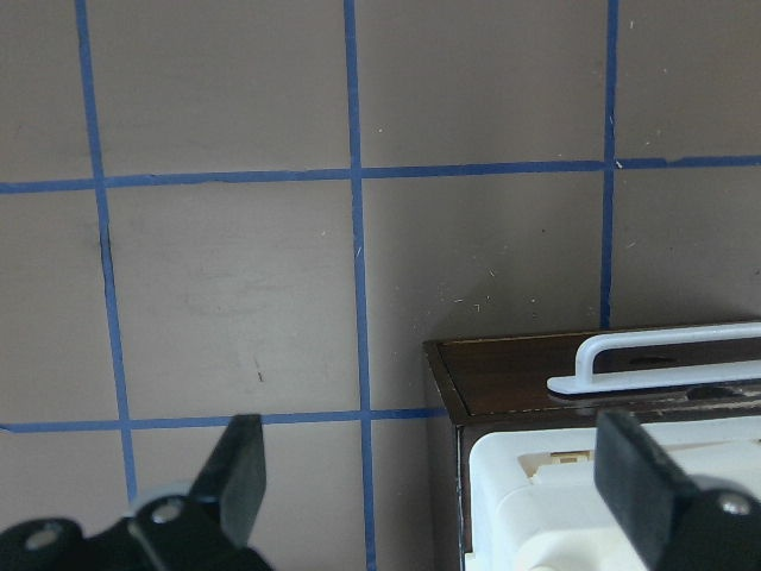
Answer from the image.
Along the approach axis only, how far from the fingertips to the handle?
Answer: 20.8 centimetres
what's the side-to-side gap from the fingers to the handle
Answer: 11.6 centimetres to the right
